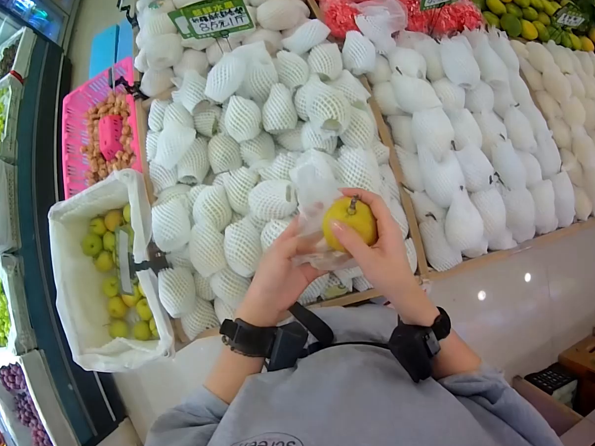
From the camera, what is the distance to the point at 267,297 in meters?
0.347

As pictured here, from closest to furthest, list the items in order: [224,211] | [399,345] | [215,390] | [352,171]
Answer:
[399,345] → [215,390] → [352,171] → [224,211]

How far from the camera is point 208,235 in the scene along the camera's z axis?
1.844ft

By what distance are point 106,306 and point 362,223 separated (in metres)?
0.776

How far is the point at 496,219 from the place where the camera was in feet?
1.832

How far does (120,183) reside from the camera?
2.105 ft

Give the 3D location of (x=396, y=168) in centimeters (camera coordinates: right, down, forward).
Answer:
(21.6, -12.4, 63.6)

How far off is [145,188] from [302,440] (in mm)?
627

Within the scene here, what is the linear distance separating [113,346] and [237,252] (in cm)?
40.9

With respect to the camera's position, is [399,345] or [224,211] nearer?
[399,345]

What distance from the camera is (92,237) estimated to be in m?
0.722

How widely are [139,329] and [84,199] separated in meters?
0.382

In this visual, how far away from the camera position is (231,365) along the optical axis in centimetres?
33.1

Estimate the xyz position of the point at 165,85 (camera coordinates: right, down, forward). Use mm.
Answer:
(-334, -370, 680)

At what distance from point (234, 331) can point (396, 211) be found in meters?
0.428

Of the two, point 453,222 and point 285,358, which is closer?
point 285,358

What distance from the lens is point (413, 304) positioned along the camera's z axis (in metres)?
0.311

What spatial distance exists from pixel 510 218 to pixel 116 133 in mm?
1071

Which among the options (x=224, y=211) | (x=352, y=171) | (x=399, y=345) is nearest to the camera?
(x=399, y=345)

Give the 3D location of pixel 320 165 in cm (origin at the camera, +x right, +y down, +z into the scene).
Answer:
(3.9, -10.0, 52.3)

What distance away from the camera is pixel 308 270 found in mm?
372

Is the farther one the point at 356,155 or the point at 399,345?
the point at 356,155

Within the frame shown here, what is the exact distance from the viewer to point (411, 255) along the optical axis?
613mm
